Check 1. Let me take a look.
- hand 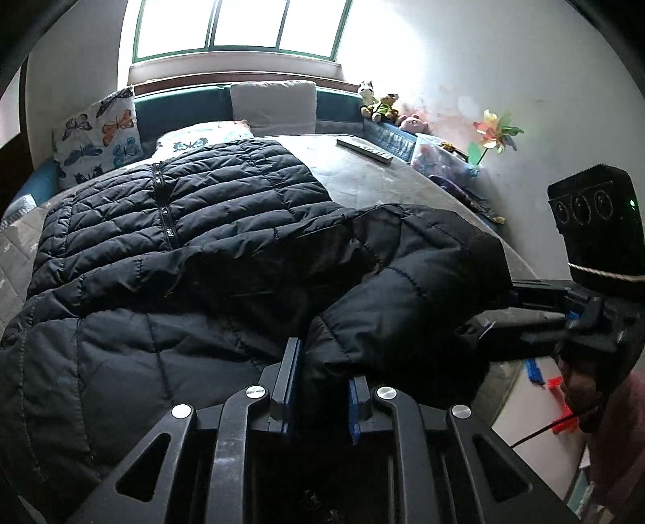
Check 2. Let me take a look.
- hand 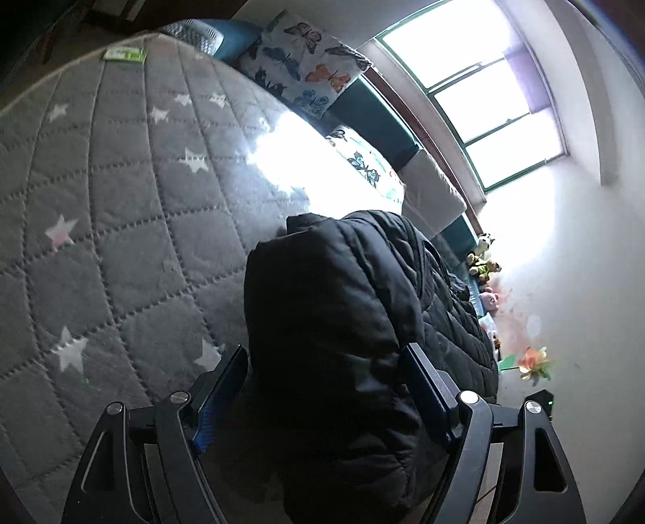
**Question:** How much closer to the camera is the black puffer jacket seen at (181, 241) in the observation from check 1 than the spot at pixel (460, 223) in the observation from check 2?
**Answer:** 1703 millimeters

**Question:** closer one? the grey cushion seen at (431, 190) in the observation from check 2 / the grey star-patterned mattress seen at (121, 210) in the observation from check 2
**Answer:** the grey star-patterned mattress

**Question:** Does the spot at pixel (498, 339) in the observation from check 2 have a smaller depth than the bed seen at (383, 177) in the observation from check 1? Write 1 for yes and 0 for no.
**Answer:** 0

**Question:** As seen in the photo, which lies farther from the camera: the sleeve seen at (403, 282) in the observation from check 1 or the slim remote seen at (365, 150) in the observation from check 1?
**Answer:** the slim remote

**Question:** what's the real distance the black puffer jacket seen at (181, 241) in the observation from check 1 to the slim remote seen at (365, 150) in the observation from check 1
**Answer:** about 469 millimeters

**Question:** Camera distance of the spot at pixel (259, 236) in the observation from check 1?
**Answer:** about 165 millimeters

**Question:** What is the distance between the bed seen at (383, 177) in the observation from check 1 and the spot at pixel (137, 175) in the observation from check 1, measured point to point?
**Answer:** about 408 millimeters

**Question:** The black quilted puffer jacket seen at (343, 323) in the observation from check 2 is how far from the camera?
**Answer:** about 105 millimeters

